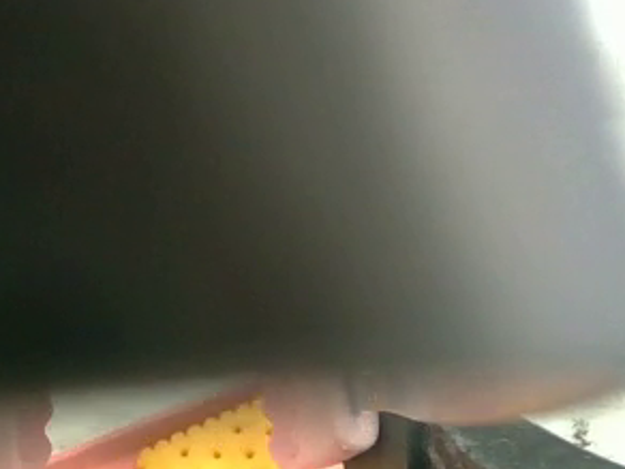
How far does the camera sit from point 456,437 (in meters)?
0.088

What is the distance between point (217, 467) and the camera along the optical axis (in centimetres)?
24.7

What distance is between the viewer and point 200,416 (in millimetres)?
259

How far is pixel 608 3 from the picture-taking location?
37.6cm

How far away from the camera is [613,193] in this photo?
0.315 metres
